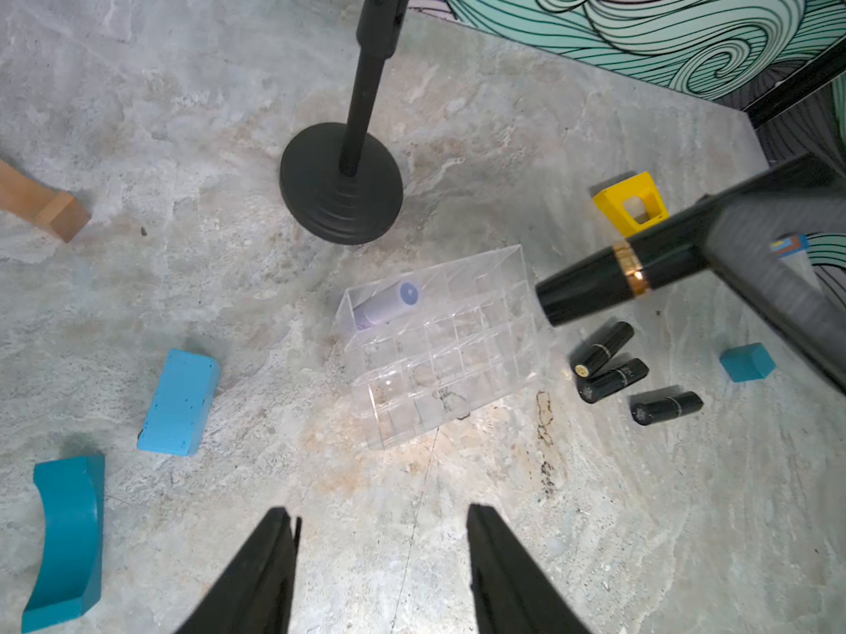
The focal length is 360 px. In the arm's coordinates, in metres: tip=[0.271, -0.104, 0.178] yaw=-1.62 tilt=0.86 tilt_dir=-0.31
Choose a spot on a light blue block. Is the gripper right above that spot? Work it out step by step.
Light blue block: at (180, 403)
Going straight down, the gripper lands at: (312, 486)
Error right in the image ≈ -0.085 m
Error up in the image ≈ 0.047 m
Image right, in the arm's axes = (cos(yaw), sin(yaw)) = (cos(-1.62), sin(-1.62)) = (-0.049, -0.999)
Image up, in the arm's axes = (-sin(yaw), cos(yaw)) = (0.999, -0.049)
Move = error right × image right + error up × image up = -0.085 × (-0.049, -0.999) + 0.047 × (0.999, -0.049) = (0.051, 0.083) m
Goal = tip + move = (0.271, -0.104) + (0.051, 0.083) = (0.322, -0.021) m
Distance to move = √(0.051² + 0.083²) = 0.097 m
Lined up (within 0.02 m)? 0.097 ≥ 0.02, so no
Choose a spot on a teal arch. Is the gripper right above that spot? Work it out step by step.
Teal arch: at (69, 531)
Going straight down, the gripper lands at: (312, 486)
Error right in the image ≈ -0.136 m
Error up in the image ≈ -0.020 m
Image right, in the arm's axes = (cos(yaw), sin(yaw)) = (cos(-1.62), sin(-1.62)) = (-0.049, -0.999)
Image up, in the arm's axes = (-sin(yaw), cos(yaw)) = (0.999, -0.049)
Move = error right × image right + error up × image up = -0.136 × (-0.049, -0.999) + (-0.020) × (0.999, -0.049) = (-0.013, 0.137) m
Goal = tip + move = (0.271, -0.104) + (-0.013, 0.137) = (0.258, 0.033) m
Distance to move = √((-0.013)² + 0.137²) = 0.138 m
Lined up (within 0.02 m)? 0.138 ≥ 0.02, so no
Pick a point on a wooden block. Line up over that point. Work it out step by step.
Wooden block: at (9, 186)
Going straight down, the gripper lands at: (312, 486)
Error right in the image ≈ -0.214 m
Error up in the image ≈ 0.179 m
Image right, in the arm's axes = (cos(yaw), sin(yaw)) = (cos(-1.62), sin(-1.62)) = (-0.049, -0.999)
Image up, in the arm's axes = (-sin(yaw), cos(yaw)) = (0.999, -0.049)
Move = error right × image right + error up × image up = -0.214 × (-0.049, -0.999) + 0.179 × (0.999, -0.049) = (0.189, 0.205) m
Goal = tip + move = (0.271, -0.104) + (0.189, 0.205) = (0.460, 0.101) m
Distance to move = √(0.189² + 0.205²) = 0.279 m
Lined up to begin with (within 0.02 m)? 0.279 ≥ 0.02, so no
